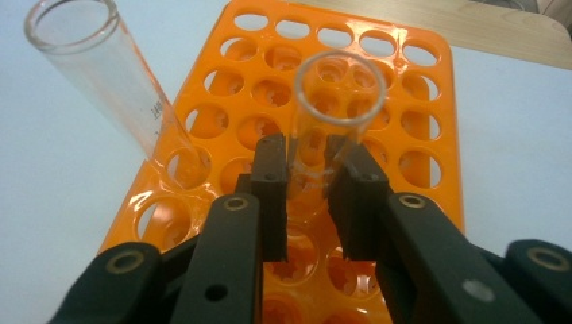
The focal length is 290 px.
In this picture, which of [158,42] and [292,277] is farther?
[158,42]

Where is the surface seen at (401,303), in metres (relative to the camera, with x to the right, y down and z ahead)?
(0.026, 0.032, 0.066)

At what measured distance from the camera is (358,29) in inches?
6.13

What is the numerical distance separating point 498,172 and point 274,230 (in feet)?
0.549

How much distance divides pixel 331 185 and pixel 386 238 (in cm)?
2.1

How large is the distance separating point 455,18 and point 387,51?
176mm

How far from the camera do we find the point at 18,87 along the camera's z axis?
0.185 metres

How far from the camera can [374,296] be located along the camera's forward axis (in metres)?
0.095

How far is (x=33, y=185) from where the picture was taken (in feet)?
0.510

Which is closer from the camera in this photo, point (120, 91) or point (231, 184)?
point (120, 91)

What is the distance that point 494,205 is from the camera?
16.8 cm

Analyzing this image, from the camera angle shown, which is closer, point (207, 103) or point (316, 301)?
point (316, 301)

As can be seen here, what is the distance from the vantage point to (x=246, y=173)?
102mm

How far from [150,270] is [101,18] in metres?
0.047

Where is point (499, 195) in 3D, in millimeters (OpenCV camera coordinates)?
(126, 20, 172)

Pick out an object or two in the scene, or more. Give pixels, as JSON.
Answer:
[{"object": "clear glass test tube", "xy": [332, 115]}]

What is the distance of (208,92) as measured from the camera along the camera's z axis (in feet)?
0.428

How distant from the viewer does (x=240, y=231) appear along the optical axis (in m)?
0.064
